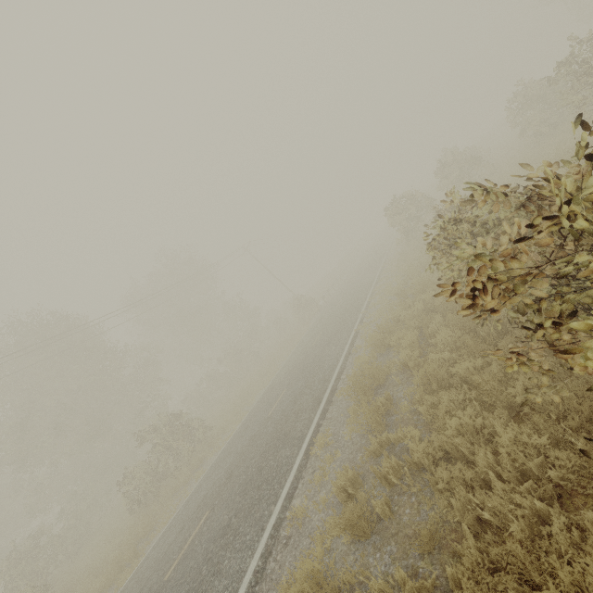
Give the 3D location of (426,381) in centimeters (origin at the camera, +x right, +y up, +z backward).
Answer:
(271, -177, -618)

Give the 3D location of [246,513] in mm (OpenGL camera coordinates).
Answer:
(-1247, -5367, -7324)

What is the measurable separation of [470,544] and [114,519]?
928 inches

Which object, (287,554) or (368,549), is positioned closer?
(368,549)

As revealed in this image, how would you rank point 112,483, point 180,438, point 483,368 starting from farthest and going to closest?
1. point 112,483
2. point 180,438
3. point 483,368

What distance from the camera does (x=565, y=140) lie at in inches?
546

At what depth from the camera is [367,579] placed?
4.01 m

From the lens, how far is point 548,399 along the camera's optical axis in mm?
4008

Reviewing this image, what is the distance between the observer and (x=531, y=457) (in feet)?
12.1

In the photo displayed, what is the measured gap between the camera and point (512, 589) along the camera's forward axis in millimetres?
2893

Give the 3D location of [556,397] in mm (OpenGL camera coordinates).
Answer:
(2515, -973, -2869)

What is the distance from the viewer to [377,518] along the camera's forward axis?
4688 millimetres

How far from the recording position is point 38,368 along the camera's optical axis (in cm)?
2106

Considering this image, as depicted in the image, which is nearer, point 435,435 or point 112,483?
point 435,435

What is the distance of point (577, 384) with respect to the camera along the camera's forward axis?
13.9ft

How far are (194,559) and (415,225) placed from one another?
1992cm

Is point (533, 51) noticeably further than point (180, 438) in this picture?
Yes

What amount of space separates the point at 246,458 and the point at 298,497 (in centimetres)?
426

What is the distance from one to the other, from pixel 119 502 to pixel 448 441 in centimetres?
2602

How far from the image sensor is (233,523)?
735 cm

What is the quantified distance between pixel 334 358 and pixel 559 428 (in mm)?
9284

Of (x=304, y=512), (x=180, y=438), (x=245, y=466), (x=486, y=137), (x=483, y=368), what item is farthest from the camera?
(x=486, y=137)
